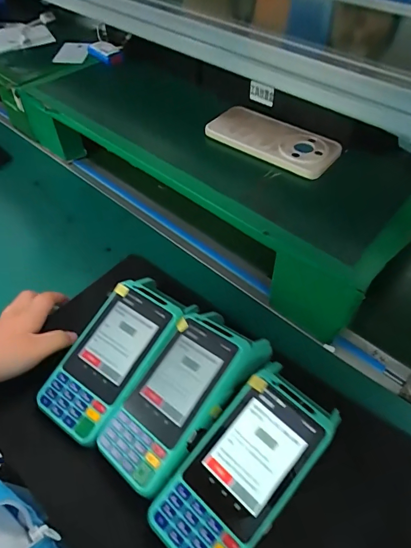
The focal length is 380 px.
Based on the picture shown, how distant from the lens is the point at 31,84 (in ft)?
2.057

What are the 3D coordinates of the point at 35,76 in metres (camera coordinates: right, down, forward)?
(-0.279, -0.323, 0.617)

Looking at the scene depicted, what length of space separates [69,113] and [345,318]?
0.496m

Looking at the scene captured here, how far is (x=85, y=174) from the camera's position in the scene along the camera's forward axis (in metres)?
0.642

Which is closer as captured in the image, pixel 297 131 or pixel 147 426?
pixel 147 426

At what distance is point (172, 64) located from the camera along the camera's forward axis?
507 millimetres

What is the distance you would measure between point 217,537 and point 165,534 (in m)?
0.039

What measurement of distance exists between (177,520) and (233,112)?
476 millimetres

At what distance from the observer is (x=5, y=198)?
619mm

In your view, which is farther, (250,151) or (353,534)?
(250,151)

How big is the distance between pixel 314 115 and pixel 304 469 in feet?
1.281

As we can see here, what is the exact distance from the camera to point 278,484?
28.6 cm

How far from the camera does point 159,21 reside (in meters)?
0.494

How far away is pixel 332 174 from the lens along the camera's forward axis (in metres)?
0.450

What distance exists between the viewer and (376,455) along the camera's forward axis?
34.9cm

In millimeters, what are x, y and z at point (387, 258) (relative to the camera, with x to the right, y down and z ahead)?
(183, -16, 379)

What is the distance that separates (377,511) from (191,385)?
7.67 inches

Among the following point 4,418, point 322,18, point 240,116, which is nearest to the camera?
point 4,418

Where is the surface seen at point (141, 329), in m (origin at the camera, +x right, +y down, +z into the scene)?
(-0.062, 0.054, 0.369)

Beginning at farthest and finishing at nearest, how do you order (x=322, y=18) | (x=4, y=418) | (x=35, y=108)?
(x=322, y=18) > (x=35, y=108) > (x=4, y=418)

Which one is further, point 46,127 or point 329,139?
point 46,127

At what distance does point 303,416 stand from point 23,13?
0.852 metres

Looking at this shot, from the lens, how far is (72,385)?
359 millimetres
